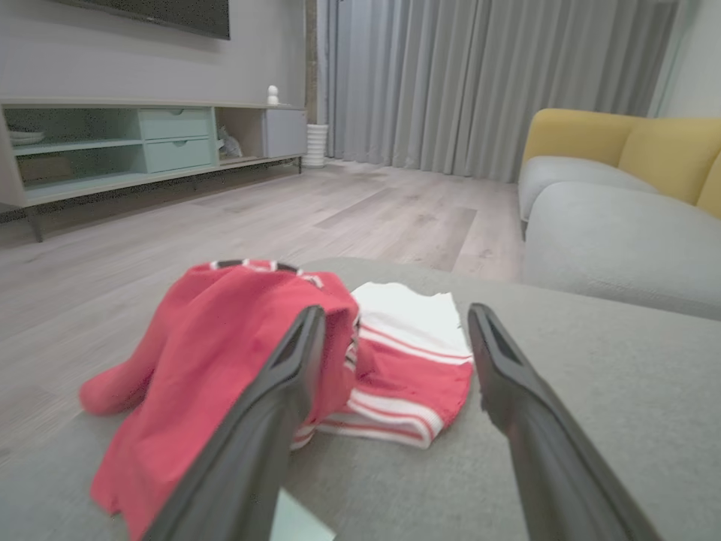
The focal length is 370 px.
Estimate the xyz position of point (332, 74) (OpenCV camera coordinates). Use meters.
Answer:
(-0.269, -1.941, 3.727)

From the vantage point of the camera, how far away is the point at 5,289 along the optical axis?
44.67 inches

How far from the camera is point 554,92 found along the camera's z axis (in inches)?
121.50

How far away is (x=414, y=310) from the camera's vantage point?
34.8cm

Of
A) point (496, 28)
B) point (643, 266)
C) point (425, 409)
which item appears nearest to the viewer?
point (425, 409)

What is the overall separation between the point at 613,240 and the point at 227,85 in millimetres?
2685

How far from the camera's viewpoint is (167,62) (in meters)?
2.18

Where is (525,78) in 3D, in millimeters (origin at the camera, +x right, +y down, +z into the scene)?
(1445, -1687, 3135)

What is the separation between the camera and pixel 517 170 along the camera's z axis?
3399 mm

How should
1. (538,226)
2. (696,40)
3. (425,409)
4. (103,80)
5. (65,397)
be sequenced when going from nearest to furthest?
(425,409), (65,397), (538,226), (103,80), (696,40)

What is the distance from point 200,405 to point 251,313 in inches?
1.95

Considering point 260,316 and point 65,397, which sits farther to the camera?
point 65,397

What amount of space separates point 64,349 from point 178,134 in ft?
4.46

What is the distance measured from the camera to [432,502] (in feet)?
0.62

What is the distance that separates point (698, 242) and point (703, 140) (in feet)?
3.48

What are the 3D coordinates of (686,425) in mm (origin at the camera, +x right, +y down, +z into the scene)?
(226, 108, 224)

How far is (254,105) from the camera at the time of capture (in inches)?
92.07

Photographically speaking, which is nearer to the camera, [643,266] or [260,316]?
[260,316]

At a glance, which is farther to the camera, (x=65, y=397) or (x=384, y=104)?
(x=384, y=104)

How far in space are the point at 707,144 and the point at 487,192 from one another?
63.19 inches

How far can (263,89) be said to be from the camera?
2966mm

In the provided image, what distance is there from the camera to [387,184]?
2.88 metres

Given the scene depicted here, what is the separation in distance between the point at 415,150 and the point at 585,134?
1.62 metres
